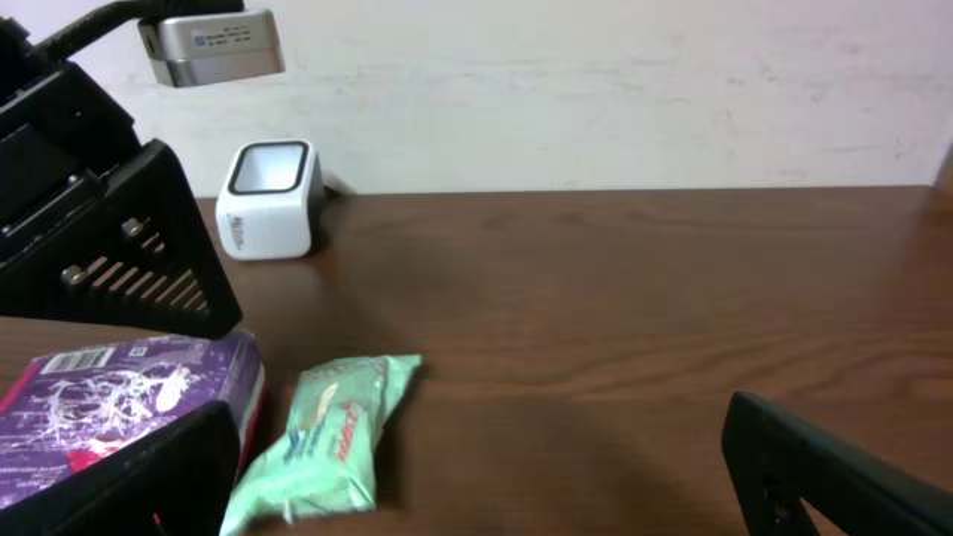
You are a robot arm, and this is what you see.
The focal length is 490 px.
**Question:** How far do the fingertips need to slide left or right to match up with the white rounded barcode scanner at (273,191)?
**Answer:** 19.2 centimeters to the left

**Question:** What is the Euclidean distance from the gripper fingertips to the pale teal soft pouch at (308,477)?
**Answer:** 16.8 centimeters

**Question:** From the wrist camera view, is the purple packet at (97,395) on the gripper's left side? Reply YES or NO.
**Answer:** YES

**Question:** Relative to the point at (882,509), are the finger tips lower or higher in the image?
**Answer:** higher

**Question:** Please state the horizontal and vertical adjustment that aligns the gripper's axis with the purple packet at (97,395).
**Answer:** 19.5 centimeters to the left, 9.3 centimeters down

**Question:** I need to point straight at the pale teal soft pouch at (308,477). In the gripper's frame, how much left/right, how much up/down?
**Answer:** 7.8 centimeters to the left, 11.6 centimeters down

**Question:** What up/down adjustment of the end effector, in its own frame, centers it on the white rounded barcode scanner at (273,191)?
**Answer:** 5.5 centimeters down

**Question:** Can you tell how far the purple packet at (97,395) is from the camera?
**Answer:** 24.8 centimeters

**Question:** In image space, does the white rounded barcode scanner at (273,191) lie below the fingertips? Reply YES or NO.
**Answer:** NO

